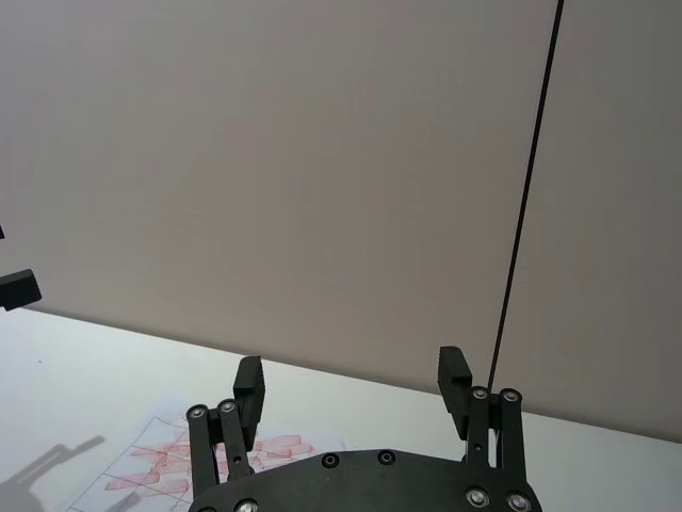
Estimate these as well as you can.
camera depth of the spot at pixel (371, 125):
38.9 centimetres
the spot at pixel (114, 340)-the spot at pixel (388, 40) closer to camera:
the spot at pixel (388, 40)
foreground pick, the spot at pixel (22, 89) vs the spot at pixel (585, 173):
the spot at pixel (585, 173)
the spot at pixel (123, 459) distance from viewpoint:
37.9 centimetres
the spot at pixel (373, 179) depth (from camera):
40.6 centimetres
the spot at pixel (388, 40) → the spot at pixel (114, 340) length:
48.7 centimetres
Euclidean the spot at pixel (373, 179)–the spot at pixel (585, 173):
18.2 centimetres
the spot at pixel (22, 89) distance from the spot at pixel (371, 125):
43.1 centimetres
